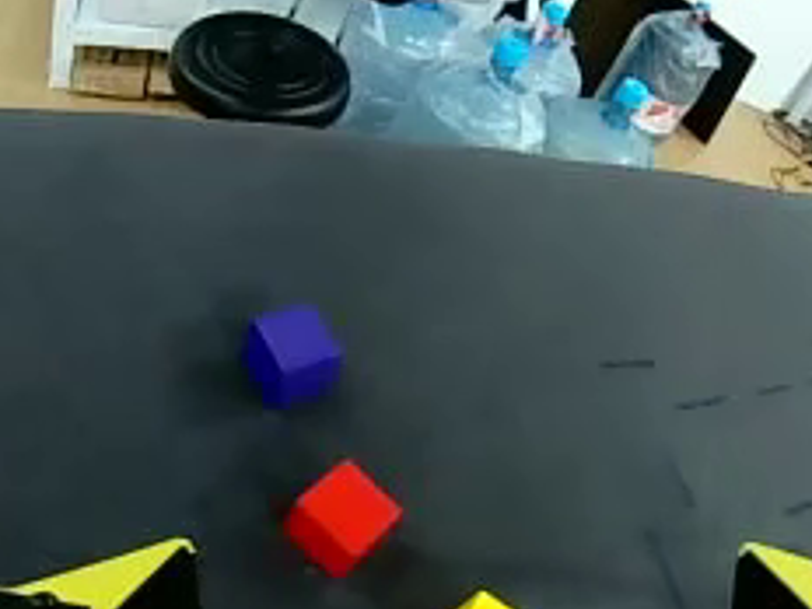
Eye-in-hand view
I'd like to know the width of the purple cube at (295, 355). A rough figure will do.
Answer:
About 0.04 m.
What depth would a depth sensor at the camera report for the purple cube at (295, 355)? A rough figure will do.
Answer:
About 0.30 m.
